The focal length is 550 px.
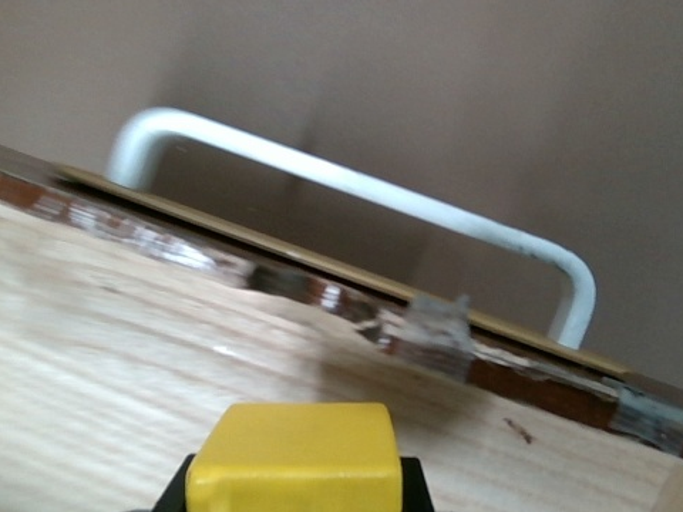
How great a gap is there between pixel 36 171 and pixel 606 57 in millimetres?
283

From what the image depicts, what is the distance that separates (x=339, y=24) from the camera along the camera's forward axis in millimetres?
314

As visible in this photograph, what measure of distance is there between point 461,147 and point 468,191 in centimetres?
2.5

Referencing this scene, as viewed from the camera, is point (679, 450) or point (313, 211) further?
point (313, 211)

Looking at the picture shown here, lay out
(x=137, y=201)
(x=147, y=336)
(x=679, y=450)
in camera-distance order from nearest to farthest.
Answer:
(x=679, y=450), (x=137, y=201), (x=147, y=336)

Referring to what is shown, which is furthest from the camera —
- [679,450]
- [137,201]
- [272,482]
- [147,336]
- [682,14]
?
[682,14]

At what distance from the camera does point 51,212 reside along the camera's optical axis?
6.04 inches

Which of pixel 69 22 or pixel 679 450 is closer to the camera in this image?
pixel 679 450

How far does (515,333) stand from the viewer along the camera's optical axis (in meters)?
0.17

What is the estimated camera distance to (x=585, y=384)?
147mm

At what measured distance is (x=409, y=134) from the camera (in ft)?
1.04

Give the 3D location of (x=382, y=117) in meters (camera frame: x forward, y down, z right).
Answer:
(0.317, -0.078, 0.023)

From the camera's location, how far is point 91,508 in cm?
23.2

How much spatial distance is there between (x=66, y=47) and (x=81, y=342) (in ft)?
0.65

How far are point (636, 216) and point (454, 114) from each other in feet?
0.39

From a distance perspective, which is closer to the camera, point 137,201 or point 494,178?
point 137,201

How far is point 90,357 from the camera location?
22.5 cm

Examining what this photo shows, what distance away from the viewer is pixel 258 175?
0.33 m

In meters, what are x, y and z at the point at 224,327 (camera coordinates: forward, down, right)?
(0.220, 0.029, -0.047)

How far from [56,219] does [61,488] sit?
0.14m

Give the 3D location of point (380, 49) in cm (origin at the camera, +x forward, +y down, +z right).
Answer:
(31.3, -11.5, 2.2)

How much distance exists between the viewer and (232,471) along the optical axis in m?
0.12
